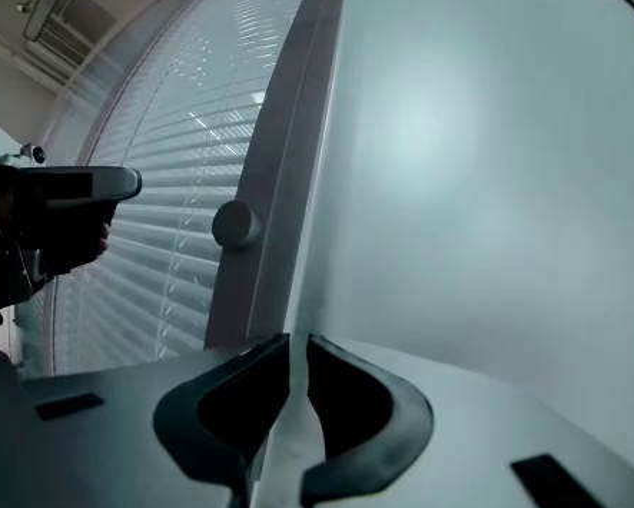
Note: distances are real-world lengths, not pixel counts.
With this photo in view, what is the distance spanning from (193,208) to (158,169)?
0.100 m

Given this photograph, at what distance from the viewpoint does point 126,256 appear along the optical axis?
216 mm

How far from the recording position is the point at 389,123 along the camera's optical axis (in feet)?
0.462

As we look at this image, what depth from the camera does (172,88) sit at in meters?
0.239

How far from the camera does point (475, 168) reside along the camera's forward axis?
0.439ft

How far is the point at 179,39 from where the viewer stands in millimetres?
271

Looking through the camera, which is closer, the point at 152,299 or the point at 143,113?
the point at 152,299

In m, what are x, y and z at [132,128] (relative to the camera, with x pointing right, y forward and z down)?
(-0.315, 0.256, -0.207)

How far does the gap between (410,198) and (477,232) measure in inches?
2.15

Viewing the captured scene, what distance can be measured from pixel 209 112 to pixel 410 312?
285 millimetres

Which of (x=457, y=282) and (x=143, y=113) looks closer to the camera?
(x=457, y=282)

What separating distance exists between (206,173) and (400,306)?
207mm

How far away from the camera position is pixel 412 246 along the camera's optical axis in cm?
13.6

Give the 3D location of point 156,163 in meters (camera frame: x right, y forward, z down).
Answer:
(-0.205, 0.219, -0.111)

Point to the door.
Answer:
(494, 145)

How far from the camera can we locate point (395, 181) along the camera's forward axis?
139 mm

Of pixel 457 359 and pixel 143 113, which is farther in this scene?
pixel 143 113

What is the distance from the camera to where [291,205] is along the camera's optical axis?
5.04 inches
